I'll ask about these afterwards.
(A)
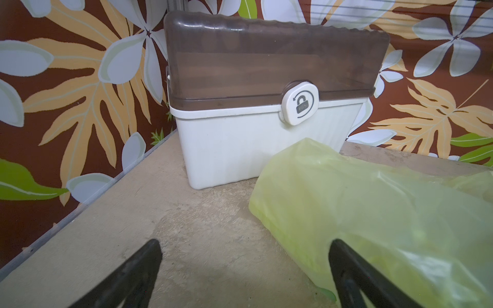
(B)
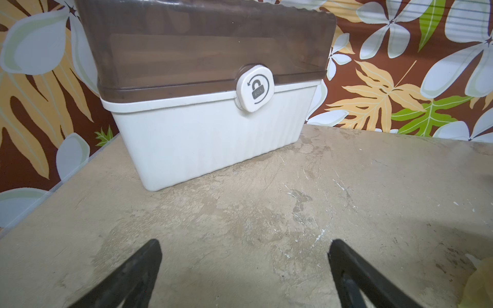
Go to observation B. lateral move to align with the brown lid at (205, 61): Left by 0.042 metres.
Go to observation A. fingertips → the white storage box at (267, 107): 0.169 metres.
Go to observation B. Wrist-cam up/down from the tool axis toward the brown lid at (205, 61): Up.
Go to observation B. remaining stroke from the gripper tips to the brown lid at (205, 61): 0.142 metres.
